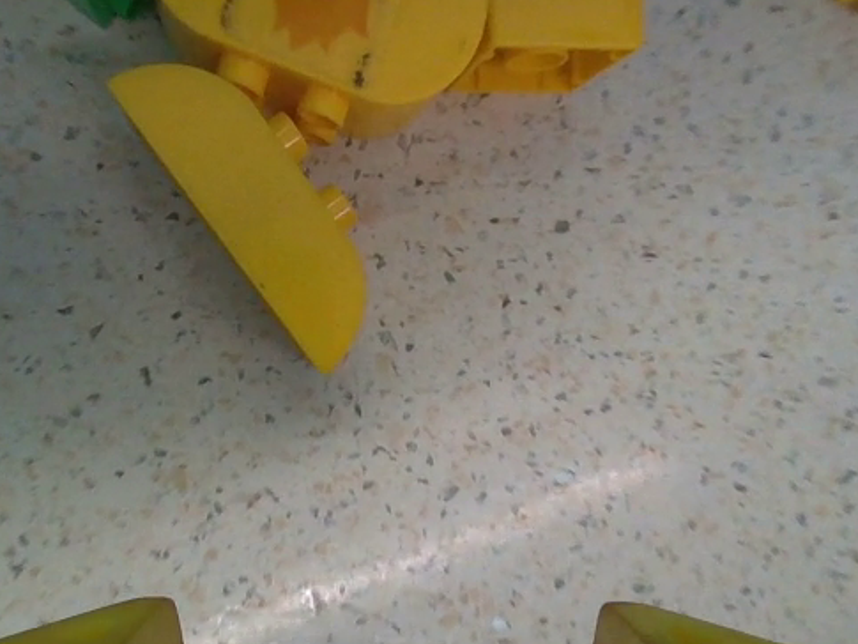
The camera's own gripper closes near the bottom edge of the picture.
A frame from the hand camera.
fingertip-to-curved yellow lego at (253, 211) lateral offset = 0.024 meters left
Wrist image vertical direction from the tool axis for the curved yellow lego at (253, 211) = up
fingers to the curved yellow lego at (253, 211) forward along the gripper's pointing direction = 0.056 meters
